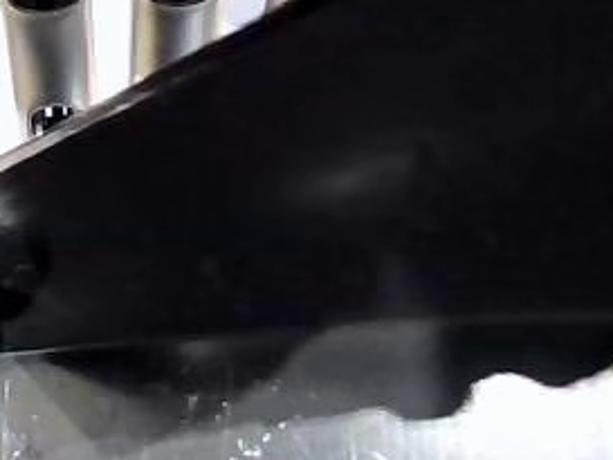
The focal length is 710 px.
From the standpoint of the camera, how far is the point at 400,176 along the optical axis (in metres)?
0.11

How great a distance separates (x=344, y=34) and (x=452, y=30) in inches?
0.50

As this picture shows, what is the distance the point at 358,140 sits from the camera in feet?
0.35

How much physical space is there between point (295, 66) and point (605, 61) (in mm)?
36

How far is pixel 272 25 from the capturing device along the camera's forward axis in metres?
0.10

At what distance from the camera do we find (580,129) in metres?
0.10

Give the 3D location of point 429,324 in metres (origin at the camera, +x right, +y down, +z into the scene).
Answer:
(0.020, 0.016, 0.126)

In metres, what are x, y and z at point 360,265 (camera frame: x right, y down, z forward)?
(0.008, 0.006, 0.122)

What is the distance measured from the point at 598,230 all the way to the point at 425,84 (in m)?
0.03

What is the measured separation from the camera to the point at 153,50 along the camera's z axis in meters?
0.13

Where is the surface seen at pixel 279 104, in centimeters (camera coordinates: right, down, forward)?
(-0.4, -1.8, 10.5)

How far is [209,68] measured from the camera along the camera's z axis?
10.2 cm

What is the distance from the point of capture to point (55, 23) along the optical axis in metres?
0.12

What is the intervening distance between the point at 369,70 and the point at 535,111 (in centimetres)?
2.1

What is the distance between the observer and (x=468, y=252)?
0.12 meters

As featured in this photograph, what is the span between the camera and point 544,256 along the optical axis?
0.381 feet
